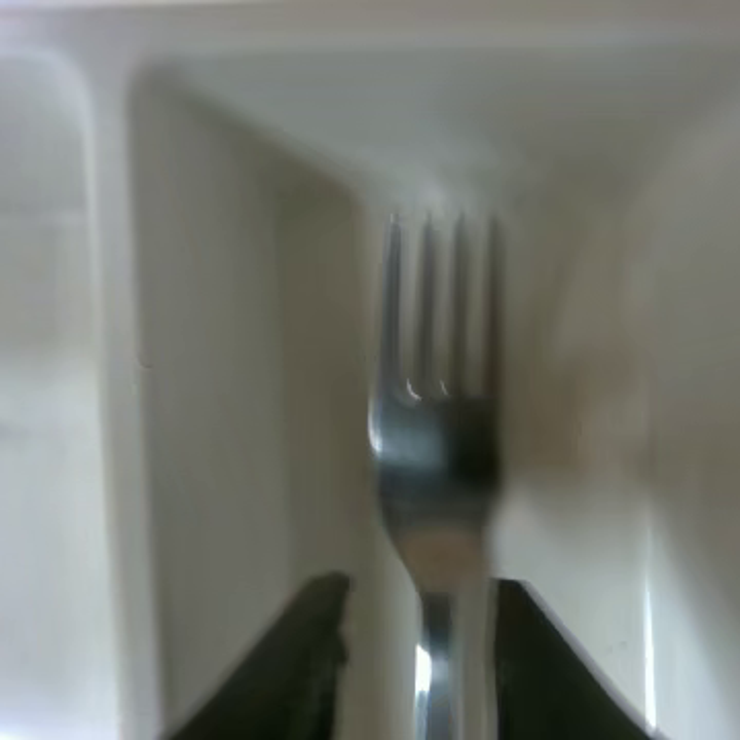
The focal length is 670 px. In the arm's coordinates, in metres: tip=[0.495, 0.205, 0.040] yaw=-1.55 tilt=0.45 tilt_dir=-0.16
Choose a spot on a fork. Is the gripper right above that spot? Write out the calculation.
Fork: at (430, 412)
Spot straight below the gripper: (392, 544)
Offset right in the picture ≈ 0.008 m
Offset up in the picture ≈ 0.027 m
Picture right, in the arm's axes = (cos(yaw), sin(yaw)) = (cos(-1.55), sin(-1.55)) = (0.021, -1.000)
Picture up, in the arm's axes = (-sin(yaw), cos(yaw)) = (1.000, 0.021)
Move = offset right × picture right + offset up × picture up = 0.008 × (0.021, -1.000) + 0.027 × (1.000, 0.021) = (0.027, -0.007) m
Goal = tip + move = (0.495, 0.205) + (0.027, -0.007) = (0.522, 0.198) m
Length of the move = √(0.027² + (-0.007)²) = 0.028 m
Lined up (within 0.02 m)? 0.028 ≥ 0.02, so no
